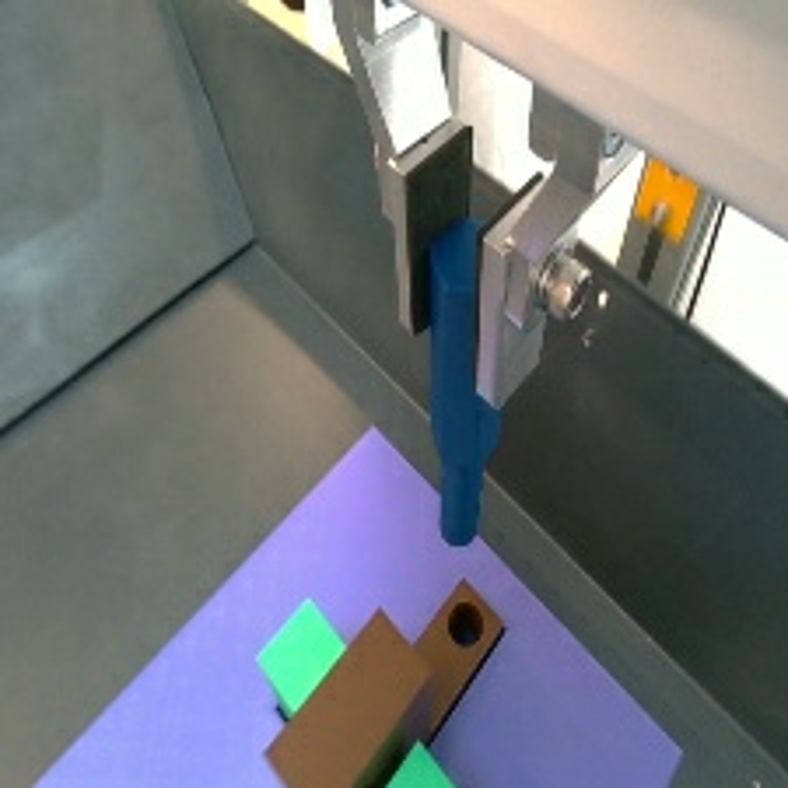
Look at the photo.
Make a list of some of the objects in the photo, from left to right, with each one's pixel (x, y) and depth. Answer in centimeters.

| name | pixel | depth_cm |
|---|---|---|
| green block | [299, 656] | 24.0 |
| brown block | [464, 632] | 31.1 |

